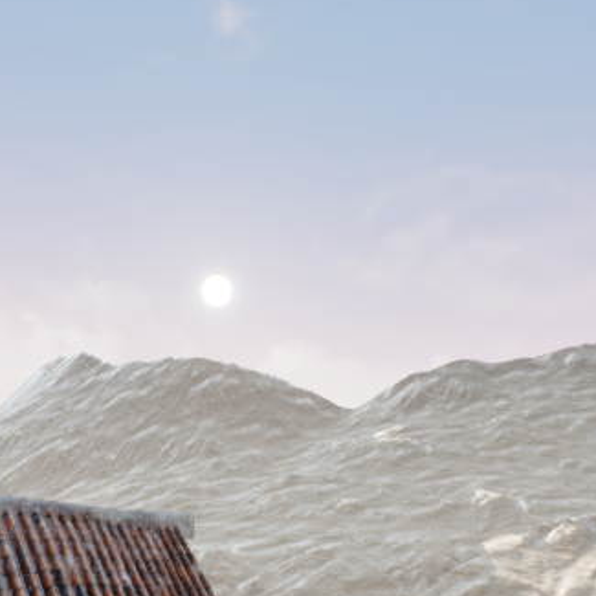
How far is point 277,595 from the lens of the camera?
38044 millimetres

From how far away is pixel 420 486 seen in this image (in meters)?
65.8

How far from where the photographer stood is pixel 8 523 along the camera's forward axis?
5.81 meters

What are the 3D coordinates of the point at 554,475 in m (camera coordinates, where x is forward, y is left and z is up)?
(67.25, -28.37, -20.75)

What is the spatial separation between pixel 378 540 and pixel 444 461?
28.2m

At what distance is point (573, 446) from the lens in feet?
253

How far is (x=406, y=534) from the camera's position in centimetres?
5065

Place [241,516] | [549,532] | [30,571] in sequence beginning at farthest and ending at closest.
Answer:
1. [241,516]
2. [549,532]
3. [30,571]

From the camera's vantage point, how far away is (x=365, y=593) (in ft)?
126

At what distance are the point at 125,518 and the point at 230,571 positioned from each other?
4010 cm

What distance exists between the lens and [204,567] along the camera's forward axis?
142 ft

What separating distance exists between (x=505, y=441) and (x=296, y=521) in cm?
3699

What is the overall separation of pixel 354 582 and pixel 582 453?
1794 inches

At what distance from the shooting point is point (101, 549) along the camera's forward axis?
662cm

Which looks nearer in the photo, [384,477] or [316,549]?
[316,549]

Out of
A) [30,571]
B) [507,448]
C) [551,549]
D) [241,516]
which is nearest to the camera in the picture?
[30,571]

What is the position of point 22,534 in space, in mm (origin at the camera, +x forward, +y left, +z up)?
(5872, 3089, -2671)

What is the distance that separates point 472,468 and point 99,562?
7196 cm

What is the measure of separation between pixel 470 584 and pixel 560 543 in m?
11.9

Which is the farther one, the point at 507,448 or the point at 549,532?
the point at 507,448

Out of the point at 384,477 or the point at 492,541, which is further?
the point at 384,477

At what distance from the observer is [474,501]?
58.1m

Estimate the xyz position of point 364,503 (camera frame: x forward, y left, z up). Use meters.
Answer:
(60.63, -6.92, -22.31)
